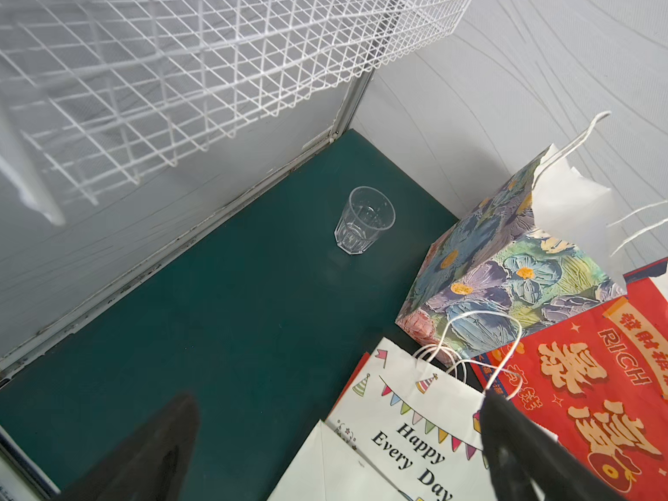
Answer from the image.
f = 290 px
What's the z-distance of the point at (618, 462) from the camera? In mm, please. Roughly is fine. 343 millimetres
Report the depth difference of the point at (561, 28) with respect to the point at (256, 378). In mm, please. Roughly is fine. 62 millimetres
depth of the point at (275, 329)
In mm, please. Roughly is fine. 402 millimetres
The point at (247, 341) vs the point at (354, 195): is the first one nearer the camera? yes
What distance separates the point at (494, 425) from the camera? In mm, please. Roughly is fine. 87 millimetres
